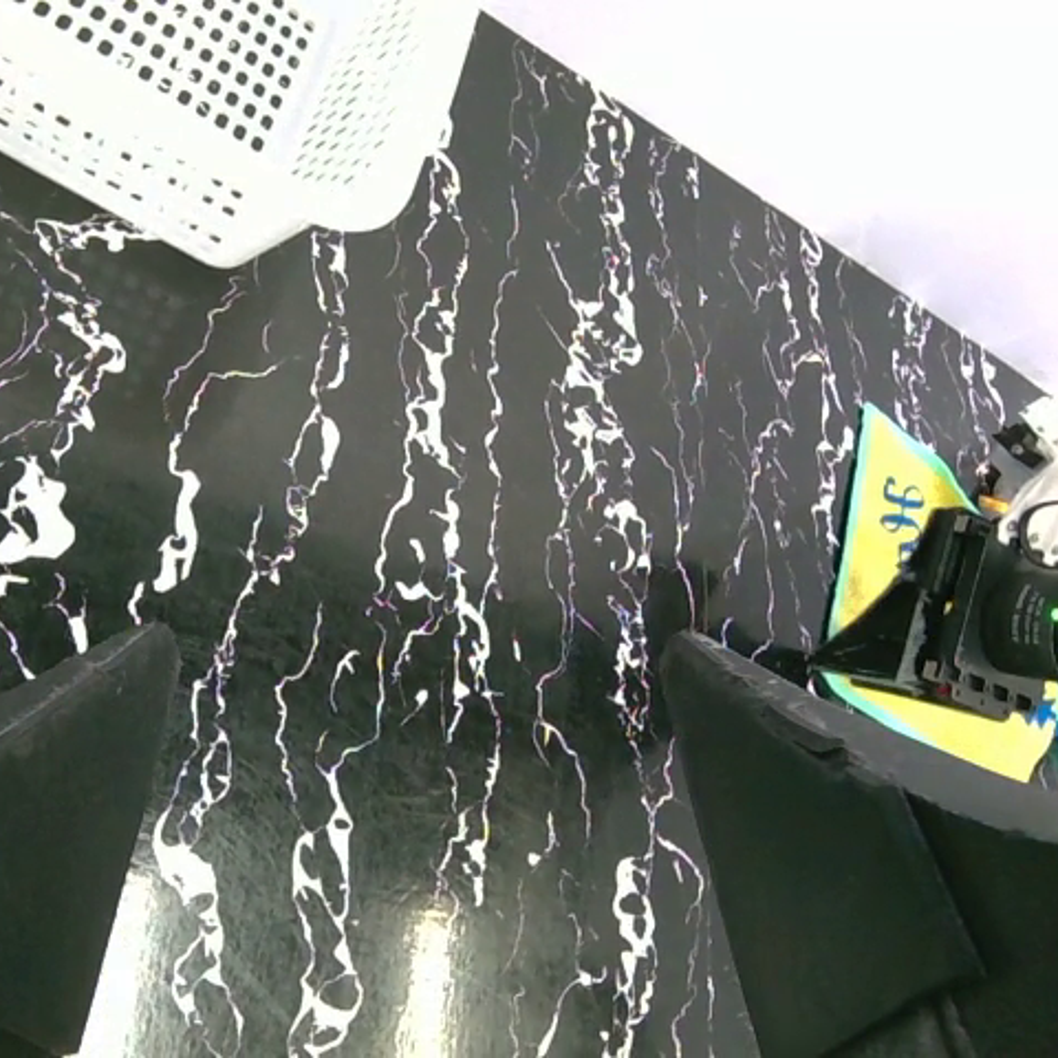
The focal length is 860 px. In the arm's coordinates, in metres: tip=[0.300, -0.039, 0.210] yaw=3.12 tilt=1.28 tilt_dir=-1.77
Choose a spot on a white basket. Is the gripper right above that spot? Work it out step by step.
White basket: at (192, 142)
Spot straight below the gripper: (135, 756)
Error right in the picture ≈ -0.031 m (measured parallel to the ground, though from here the point appears right of the landing spot)
Error up in the picture ≈ 0.180 m
Picture right, in the arm's axes = (cos(yaw), sin(yaw)) = (cos(3.12), sin(3.12)) = (-1.000, 0.022)
Picture up, in the arm's axes = (-sin(yaw), cos(yaw)) = (-0.022, -1.000)
Move = error right × picture right + error up × picture up = -0.031 × (-1.000, 0.022) + 0.180 × (-0.022, -1.000) = (0.027, -0.181) m
Target = tip + move = (0.300, -0.039) + (0.027, -0.181) = (0.327, -0.220) m
Distance to move = √(0.027² + (-0.181)²) = 0.183 m
Lined up (within 0.02 m)? 0.183 ≥ 0.02, so no
